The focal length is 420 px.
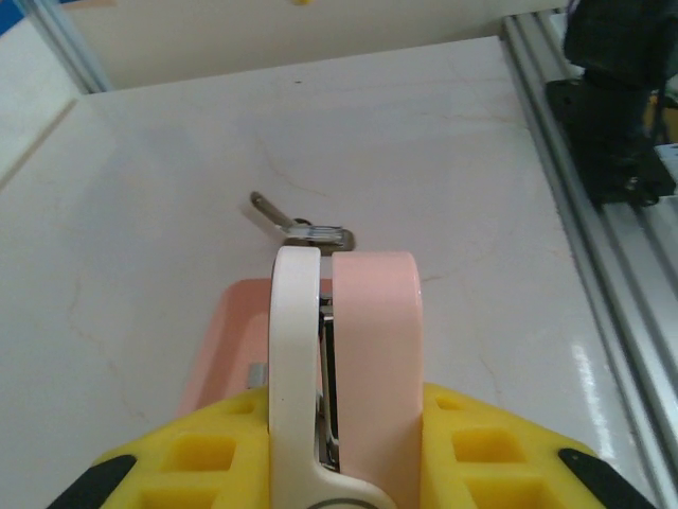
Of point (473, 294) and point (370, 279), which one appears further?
point (473, 294)

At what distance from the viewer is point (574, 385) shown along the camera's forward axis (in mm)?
280

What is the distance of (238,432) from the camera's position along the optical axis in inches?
2.77

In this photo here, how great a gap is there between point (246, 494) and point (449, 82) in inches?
22.48

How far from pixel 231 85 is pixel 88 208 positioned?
0.946 feet

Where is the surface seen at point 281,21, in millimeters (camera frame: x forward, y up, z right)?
(669, 375, -94)

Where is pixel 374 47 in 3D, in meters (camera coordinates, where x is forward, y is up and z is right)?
(0.685, 0.341, 0.058)

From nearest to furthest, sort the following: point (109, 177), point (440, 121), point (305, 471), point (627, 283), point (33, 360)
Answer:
point (305, 471) < point (627, 283) < point (33, 360) < point (440, 121) < point (109, 177)

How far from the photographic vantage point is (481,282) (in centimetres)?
34.4

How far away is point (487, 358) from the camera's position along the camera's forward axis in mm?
303

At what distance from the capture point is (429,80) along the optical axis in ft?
1.829

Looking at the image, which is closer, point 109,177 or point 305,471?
point 305,471

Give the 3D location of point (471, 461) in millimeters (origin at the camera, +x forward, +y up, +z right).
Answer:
(60, -30, 19)

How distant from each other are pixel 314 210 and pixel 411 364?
0.374 metres

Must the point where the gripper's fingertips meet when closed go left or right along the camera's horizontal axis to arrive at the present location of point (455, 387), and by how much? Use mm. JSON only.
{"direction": "right", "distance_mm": 80}

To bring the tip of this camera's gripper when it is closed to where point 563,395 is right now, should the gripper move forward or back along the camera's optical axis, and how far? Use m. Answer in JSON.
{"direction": "forward", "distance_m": 0.184}

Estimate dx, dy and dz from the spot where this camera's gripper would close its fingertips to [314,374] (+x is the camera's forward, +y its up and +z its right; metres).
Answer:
(-0.023, 0.014, -0.006)

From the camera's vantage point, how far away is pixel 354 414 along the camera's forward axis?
72 millimetres

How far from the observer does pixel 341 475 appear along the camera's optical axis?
0.073 metres

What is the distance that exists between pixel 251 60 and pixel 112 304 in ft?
1.644

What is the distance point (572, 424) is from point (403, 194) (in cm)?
25.1

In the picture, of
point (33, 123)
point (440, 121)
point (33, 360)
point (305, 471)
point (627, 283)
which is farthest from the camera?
point (33, 123)

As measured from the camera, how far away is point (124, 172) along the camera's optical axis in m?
0.553

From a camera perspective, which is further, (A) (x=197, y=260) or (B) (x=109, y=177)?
(B) (x=109, y=177)

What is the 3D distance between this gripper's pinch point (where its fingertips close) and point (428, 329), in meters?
0.245

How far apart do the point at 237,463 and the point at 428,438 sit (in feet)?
0.104

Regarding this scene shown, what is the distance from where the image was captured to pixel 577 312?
0.312 meters
